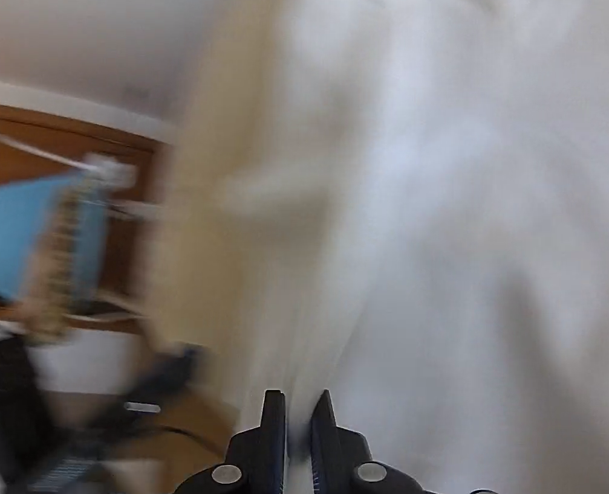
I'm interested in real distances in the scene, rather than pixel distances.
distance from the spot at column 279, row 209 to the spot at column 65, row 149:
1453 millimetres.
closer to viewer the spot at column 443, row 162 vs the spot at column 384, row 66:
The spot at column 443, row 162.
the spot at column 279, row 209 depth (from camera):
205 millimetres.
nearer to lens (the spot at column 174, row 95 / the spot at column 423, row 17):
The spot at column 423, row 17.
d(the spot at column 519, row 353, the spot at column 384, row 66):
145 millimetres.
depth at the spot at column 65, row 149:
1243 millimetres.
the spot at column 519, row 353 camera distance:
105 millimetres.
